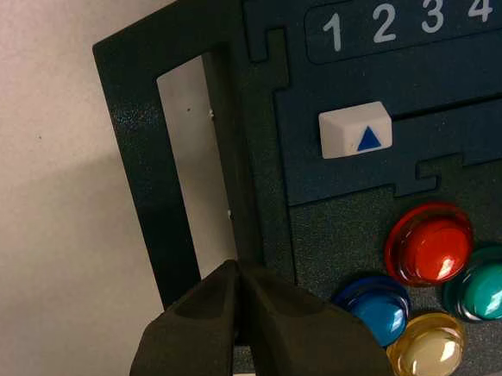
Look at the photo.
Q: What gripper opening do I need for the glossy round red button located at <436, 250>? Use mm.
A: 30 millimeters.
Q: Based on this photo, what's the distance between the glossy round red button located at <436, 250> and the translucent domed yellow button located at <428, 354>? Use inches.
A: 1.8 inches.
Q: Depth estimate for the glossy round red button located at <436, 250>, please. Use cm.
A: 12.5 centimeters.
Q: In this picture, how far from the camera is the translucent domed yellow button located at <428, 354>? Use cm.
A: 14.3 centimeters.
